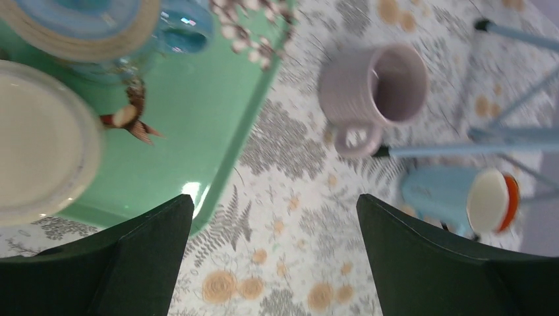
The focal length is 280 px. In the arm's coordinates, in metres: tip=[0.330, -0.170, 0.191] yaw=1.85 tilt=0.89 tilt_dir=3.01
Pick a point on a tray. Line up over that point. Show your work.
Tray: at (208, 87)
Going straight down, the gripper lands at: (206, 166)
Gap right in the image ≈ 0.003 m
Gap up in the image ≈ 0.083 m
Image right, in the arm's axes = (cos(yaw), sin(yaw)) = (cos(1.85), sin(1.85)) = (-0.276, 0.961)
Image up, in the arm's axes = (-sin(yaw), cos(yaw)) = (-0.961, -0.276)
Move = gap right * image right + gap up * image up = 0.003 * (-0.276, 0.961) + 0.083 * (-0.961, -0.276) = (-0.081, -0.020) m
Goal = tip + move = (0.330, -0.170) + (-0.081, -0.020) = (0.249, -0.190) m
Distance to move = sqrt((-0.081)^2 + (-0.020)^2) = 0.083 m
Already lined up (within 0.02 m)? 0.083 >= 0.02, so no
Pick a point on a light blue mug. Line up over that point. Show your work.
Light blue mug: at (455, 194)
Going straight down, the gripper lands at: (206, 166)
Gap right in the image ≈ 0.279 m
Gap up in the image ≈ -0.037 m
Image right, in the arm's axes = (cos(yaw), sin(yaw)) = (cos(1.85), sin(1.85)) = (-0.276, 0.961)
Image up, in the arm's axes = (-sin(yaw), cos(yaw)) = (-0.961, -0.276)
Move = gap right * image right + gap up * image up = 0.279 * (-0.276, 0.961) + (-0.037) * (-0.961, -0.276) = (-0.041, 0.278) m
Goal = tip + move = (0.330, -0.170) + (-0.041, 0.278) = (0.289, 0.108) m
Distance to move = sqrt((-0.041)^2 + 0.278^2) = 0.281 m
Already lined up (within 0.02 m)? 0.281 >= 0.02, so no
